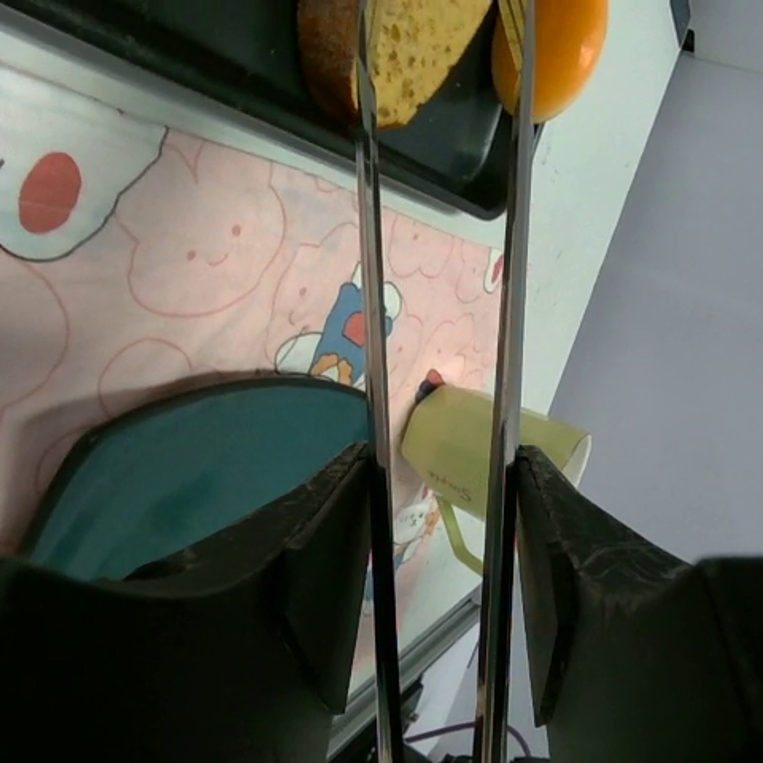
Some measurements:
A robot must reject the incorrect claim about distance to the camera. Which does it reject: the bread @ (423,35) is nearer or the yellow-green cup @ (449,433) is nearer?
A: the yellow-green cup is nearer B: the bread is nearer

A

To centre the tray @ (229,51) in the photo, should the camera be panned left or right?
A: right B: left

B

